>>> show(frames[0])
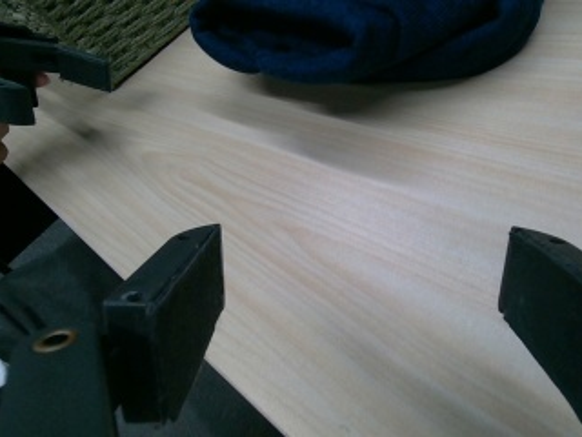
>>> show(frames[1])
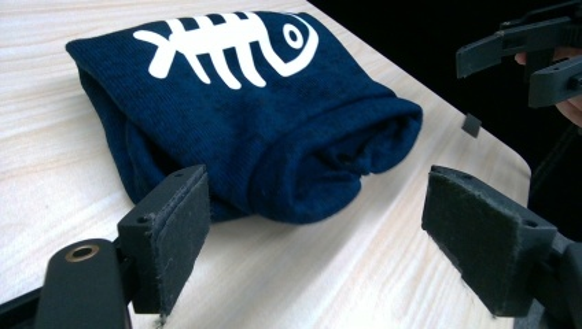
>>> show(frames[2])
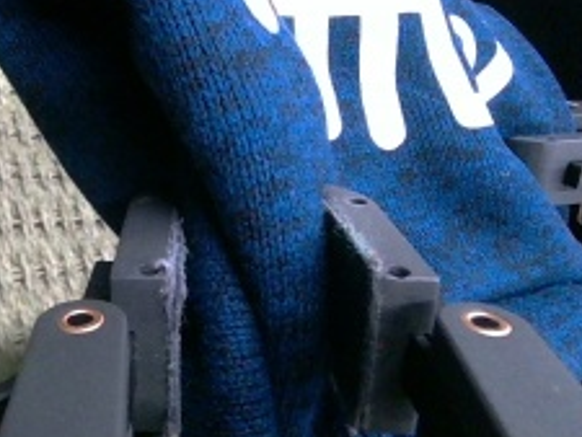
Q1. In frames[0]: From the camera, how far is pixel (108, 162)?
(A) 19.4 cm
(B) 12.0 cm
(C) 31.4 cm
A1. C

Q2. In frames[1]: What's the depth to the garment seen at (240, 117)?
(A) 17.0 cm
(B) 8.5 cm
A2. A

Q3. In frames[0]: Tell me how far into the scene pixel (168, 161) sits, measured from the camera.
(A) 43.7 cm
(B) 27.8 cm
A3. B

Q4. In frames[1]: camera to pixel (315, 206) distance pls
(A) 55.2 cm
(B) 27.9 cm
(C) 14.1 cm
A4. C

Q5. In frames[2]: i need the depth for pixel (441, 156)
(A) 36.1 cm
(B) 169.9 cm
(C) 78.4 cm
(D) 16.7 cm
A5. D

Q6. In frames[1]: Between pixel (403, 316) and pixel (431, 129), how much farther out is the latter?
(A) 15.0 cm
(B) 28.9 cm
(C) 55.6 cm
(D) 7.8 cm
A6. A

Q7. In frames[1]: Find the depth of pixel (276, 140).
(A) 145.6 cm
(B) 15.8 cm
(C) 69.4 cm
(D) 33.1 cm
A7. B

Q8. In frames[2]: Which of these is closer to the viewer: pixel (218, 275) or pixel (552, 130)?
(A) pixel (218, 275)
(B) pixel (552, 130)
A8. A

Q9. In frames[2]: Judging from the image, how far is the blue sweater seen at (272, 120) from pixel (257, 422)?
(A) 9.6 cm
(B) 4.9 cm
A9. B

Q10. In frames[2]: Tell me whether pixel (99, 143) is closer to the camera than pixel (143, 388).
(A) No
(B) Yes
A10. A

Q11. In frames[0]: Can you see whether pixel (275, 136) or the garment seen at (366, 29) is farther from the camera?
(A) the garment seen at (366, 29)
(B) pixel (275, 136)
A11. B

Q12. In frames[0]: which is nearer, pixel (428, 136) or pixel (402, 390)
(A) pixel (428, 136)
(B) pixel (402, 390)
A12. B

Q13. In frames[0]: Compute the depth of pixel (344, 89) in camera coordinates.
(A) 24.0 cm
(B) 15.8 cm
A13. A

